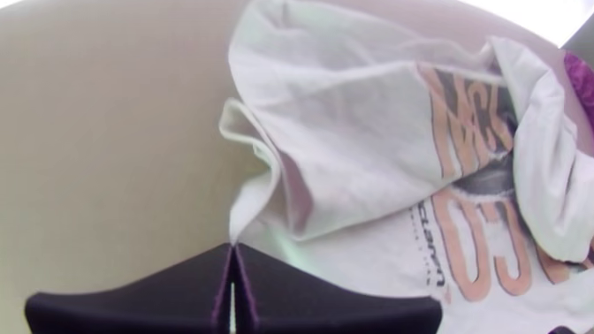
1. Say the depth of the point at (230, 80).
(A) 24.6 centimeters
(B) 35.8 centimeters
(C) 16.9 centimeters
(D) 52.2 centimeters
(A)
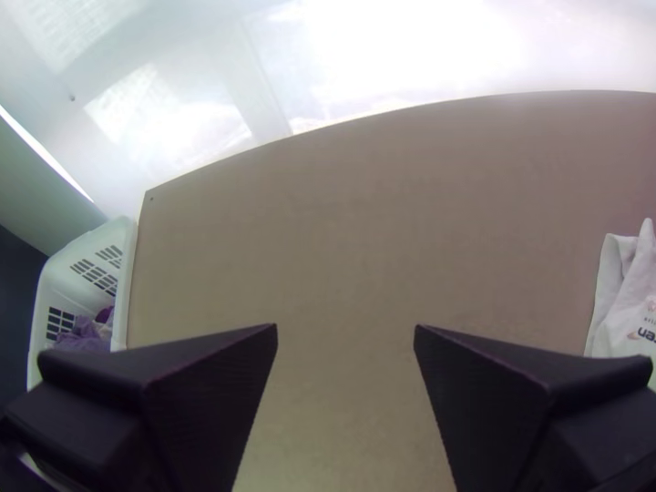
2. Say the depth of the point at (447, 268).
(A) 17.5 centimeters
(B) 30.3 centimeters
(B)
